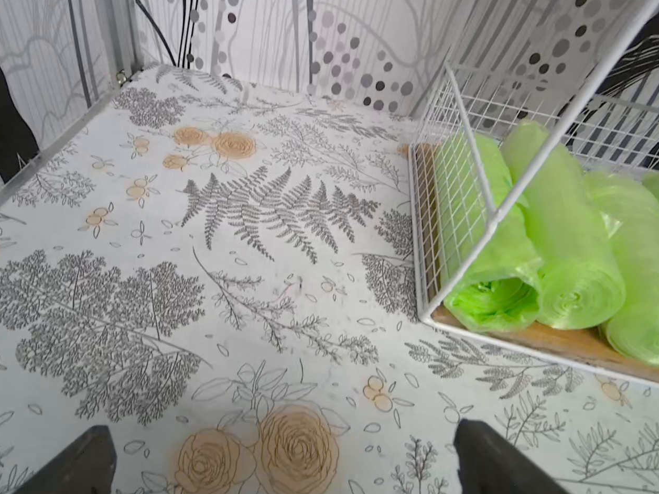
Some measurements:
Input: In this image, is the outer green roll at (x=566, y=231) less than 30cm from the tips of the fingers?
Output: yes
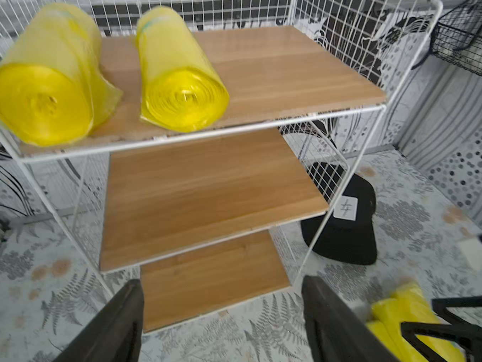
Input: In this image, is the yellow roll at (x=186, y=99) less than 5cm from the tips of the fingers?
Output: no
